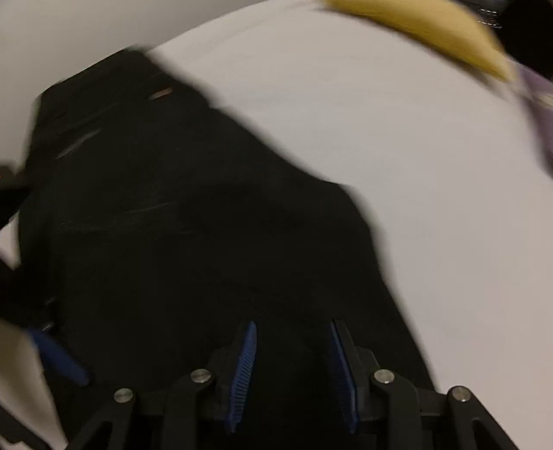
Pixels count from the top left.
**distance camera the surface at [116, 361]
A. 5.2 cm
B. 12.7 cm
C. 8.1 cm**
B

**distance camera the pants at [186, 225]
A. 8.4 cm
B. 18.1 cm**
B

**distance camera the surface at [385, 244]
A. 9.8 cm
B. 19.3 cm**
B

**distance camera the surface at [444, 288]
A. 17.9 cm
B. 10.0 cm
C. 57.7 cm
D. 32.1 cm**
A

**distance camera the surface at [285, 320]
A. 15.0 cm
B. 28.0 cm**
A

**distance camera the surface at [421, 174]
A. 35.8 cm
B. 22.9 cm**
B

